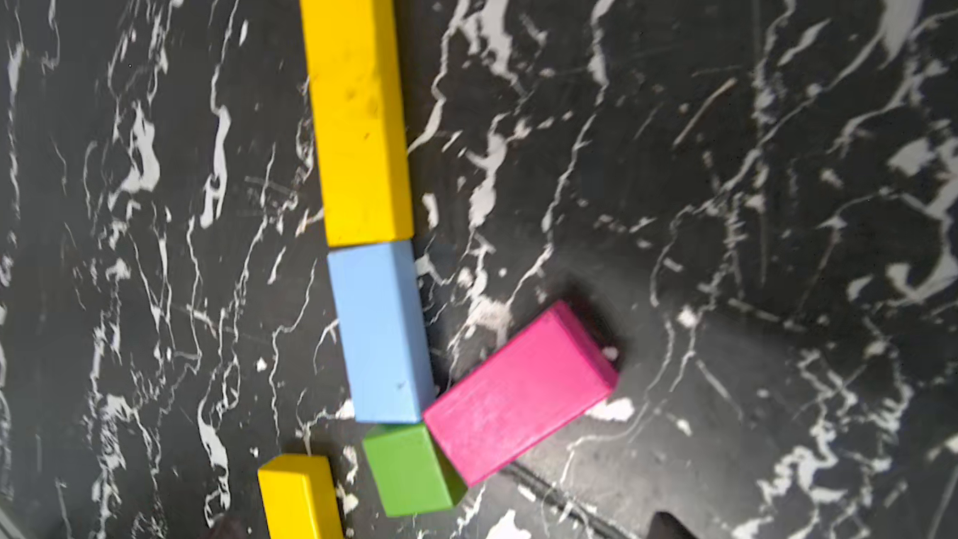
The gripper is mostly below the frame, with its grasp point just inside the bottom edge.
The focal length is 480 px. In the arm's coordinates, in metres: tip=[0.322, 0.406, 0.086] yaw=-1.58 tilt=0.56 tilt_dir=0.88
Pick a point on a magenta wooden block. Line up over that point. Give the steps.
Magenta wooden block: pixel (519, 391)
Where the gripper would land: (532, 423)
Error right in the image ≈ -0.004 m
Error up in the image ≈ 0.009 m
Image right, in the arm's axes = (cos(yaw), sin(yaw)) = (cos(-1.58), sin(-1.58)) = (-0.009, -1.000)
Image up, in the arm's axes = (-sin(yaw), cos(yaw)) = (1.000, -0.009)
Move = error right · image right + error up · image up = -0.004 · (-0.009, -1.000) + 0.009 · (1.000, -0.009) = (0.009, 0.004) m
New position = tip + move = (0.322, 0.406) + (0.009, 0.004) = (0.331, 0.410) m
Distance to move = √(0.009² + 0.004²) = 0.010 m
Lined up before the move (within 0.02 m)? 0.010 < 0.02, so yes
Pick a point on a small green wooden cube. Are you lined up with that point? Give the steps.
Small green wooden cube: pixel (409, 470)
Where the gripper would land: (532, 423)
Error right in the image ≈ -0.045 m
Error up in the image ≈ -0.025 m
Image right, in the arm's axes = (cos(yaw), sin(yaw)) = (cos(-1.58), sin(-1.58)) = (-0.009, -1.000)
Image up, in the arm's axes = (-sin(yaw), cos(yaw)) = (1.000, -0.009)
Move = error right · image right + error up · image up = -0.045 · (-0.009, -1.000) + (-0.025) · (1.000, -0.009) = (-0.025, 0.045) m
New position = tip + move = (0.322, 0.406) + (-0.025, 0.045) = (0.297, 0.451) m
Distance to move = √((-0.025)² + 0.045²) = 0.051 m
Lined up (within 0.02 m)? 0.051 ≥ 0.02, so no
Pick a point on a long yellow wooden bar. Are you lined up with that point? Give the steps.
Long yellow wooden bar: pixel (353, 93)
Where the gripper would land: (532, 423)
Error right in the image ≈ -0.063 m
Error up in the image ≈ 0.096 m
Image right, in the arm's axes = (cos(yaw), sin(yaw)) = (cos(-1.58), sin(-1.58)) = (-0.009, -1.000)
Image up, in the arm's axes = (-sin(yaw), cos(yaw)) = (1.000, -0.009)
Move = error right · image right + error up · image up = -0.063 · (-0.009, -1.000) + 0.096 · (1.000, -0.009) = (0.097, 0.062) m
New position = tip + move = (0.322, 0.406) + (0.097, 0.062) = (0.419, 0.468) m
Distance to move = √(0.097² + 0.062²) = 0.115 m
Lined up (within 0.02 m)? 0.115 ≥ 0.02, so no
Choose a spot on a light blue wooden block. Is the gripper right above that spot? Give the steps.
Light blue wooden block: pixel (380, 335)
Where the gripper would land: (532, 423)
Error right in the image ≈ -0.055 m
Error up in the image ≈ 0.019 m
Image right, in the arm's axes = (cos(yaw), sin(yaw)) = (cos(-1.58), sin(-1.58)) = (-0.009, -1.000)
Image up, in the arm's axes = (-sin(yaw), cos(yaw)) = (1.000, -0.009)
Move = error right · image right + error up · image up = -0.055 · (-0.009, -1.000) + 0.019 · (1.000, -0.009) = (0.019, 0.055) m
New position = tip + move = (0.322, 0.406) + (0.019, 0.055) = (0.341, 0.461) m
Distance to move = √(0.019² + 0.055²) = 0.058 m
Lined up (within 0.02 m)? 0.058 ≥ 0.02, so no
